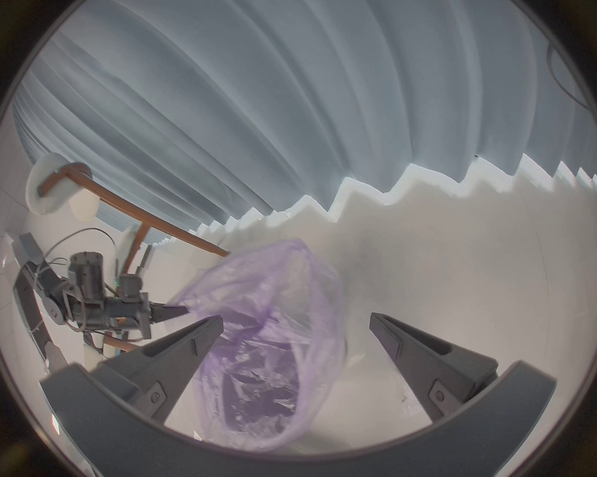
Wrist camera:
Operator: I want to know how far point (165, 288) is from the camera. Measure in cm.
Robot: 103.9 cm
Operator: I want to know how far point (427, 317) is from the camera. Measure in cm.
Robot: 24.9 cm
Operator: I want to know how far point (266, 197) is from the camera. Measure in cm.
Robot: 54.5 cm
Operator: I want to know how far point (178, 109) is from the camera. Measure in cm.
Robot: 25.0 cm
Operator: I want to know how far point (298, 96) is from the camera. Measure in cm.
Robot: 26.0 cm
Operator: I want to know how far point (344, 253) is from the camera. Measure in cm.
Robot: 41.8 cm
